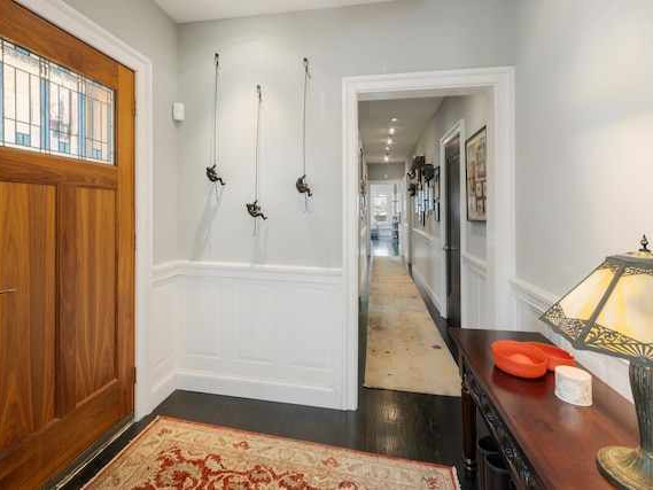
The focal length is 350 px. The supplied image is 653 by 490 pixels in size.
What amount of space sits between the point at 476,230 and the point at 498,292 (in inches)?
39.8

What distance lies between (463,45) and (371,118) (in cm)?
350

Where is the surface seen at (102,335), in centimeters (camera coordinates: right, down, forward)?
(-130, 53, 198)

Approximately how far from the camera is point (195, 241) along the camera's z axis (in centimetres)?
258

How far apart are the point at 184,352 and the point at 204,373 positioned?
22 centimetres

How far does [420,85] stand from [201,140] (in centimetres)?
158

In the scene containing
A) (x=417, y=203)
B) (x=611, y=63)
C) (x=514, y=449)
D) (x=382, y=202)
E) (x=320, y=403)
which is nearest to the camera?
(x=514, y=449)

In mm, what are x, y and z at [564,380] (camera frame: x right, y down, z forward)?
(765, 437, 1152)

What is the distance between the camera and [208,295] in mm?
2577

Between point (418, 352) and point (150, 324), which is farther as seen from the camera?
point (418, 352)

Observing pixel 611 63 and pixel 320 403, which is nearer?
pixel 611 63

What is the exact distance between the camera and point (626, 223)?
125cm

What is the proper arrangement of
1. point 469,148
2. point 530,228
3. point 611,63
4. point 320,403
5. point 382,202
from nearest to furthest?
point 611,63 → point 530,228 → point 320,403 → point 469,148 → point 382,202

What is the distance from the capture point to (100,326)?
196cm

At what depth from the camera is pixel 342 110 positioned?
7.73 feet

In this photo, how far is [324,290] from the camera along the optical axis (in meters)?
2.44

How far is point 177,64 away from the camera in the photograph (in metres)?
2.55

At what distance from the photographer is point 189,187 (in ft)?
8.43

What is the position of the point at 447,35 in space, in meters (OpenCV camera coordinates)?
(0.77, -1.35, 2.27)

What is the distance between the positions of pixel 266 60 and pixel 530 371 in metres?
2.41

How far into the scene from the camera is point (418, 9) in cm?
230

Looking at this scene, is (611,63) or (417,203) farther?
(417,203)

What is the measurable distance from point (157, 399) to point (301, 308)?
1.19 metres
